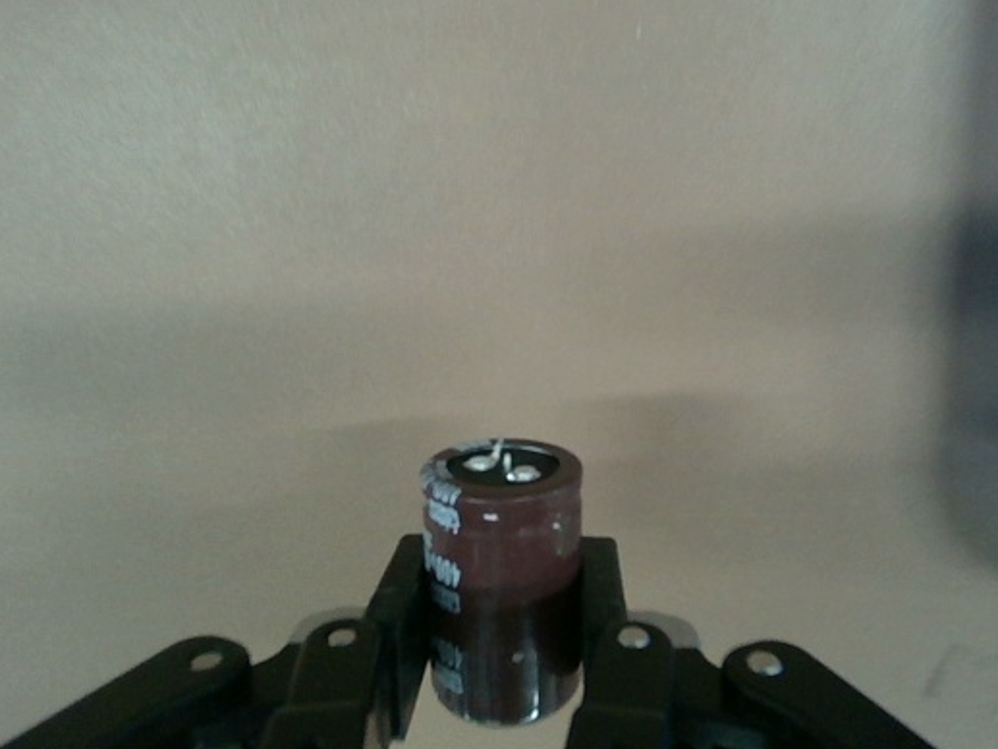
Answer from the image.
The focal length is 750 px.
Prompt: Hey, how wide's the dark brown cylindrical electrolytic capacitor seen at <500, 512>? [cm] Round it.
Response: 3 centimeters

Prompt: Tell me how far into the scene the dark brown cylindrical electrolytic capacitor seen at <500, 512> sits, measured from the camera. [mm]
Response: 127 millimeters

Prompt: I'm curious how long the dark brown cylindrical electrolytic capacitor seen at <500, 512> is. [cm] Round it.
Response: 5 centimeters

